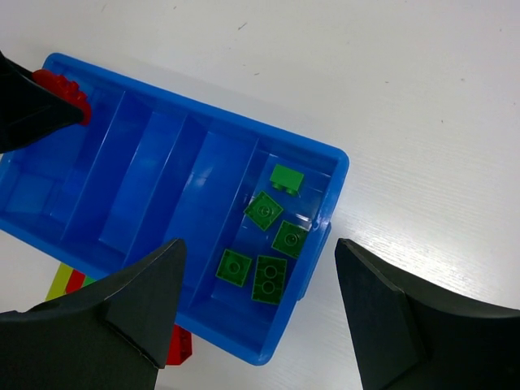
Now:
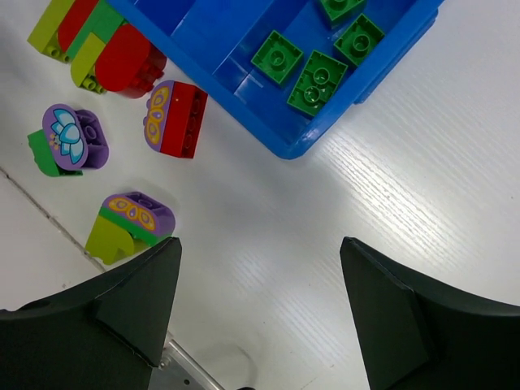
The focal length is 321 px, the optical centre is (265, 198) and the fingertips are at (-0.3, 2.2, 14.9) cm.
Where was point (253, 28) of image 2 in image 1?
[212, 256]
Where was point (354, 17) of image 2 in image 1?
[279, 224]
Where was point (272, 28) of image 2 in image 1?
[224, 247]
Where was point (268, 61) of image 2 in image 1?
[228, 272]
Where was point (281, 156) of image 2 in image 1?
[255, 364]
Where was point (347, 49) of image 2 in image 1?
[282, 247]
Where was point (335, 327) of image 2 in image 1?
out of view
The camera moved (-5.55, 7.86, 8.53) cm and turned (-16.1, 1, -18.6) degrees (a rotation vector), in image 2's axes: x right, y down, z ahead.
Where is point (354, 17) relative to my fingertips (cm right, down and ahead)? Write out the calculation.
Match in image 1: (279, 224)
Lens distortion: small
Without the rotation = (279, 224) rotated by (16.1, -1, 18.6) degrees = (279, 137)
Disparity in y = 137 - 17 = 120 px
Pixels from centre = 137 - 198 = -61 px
Depth = (focal length × move down - pixels from centre × move ahead) / disparity = (321 × 7.86 - (-61) × 8.53) / 120 = (2523.06 - (-520.33)) / 120 = 3043.39 / 120 = 25.4 cm
Right of the camera ≈ 7.1 cm
Down from the camera ≈ -14.6 cm
From the fingertips = (right, down, depth) - fingertips = (7.1, -14.6, 25.4) - (-0.3, 2.2, 14.9) = (7.4, -16.8, 10.5) cm
Would closing now pinch that exact spot? no
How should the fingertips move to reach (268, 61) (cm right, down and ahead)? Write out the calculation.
Match in image 1: (228, 272)
Lens distortion: small
Without the rotation = (228, 272) rotated by (16.1, -1, 18.6) degrees = (216, 166)
Disparity in y = 166 - 61 = 105 px
Pixels from centre = 166 - 198 = -32 px
Depth = (focal length × move down - pixels from centre × move ahead) / disparity = (321 × 7.86 - (-32) × 8.53) / 105 = (2523.06 - (-272.96)) / 105 = 2796.02 / 105 = 26.6 cm
Right of the camera ≈ 0.2 cm
Down from the camera ≈ -11.5 cm
From the fingertips = (right, down, depth) - fingertips = (0.2, -11.5, 26.6) - (-0.3, 2.2, 14.9) = (0.5, -13.7, 11.7) cm
Would closing now pinch that exact spot? no
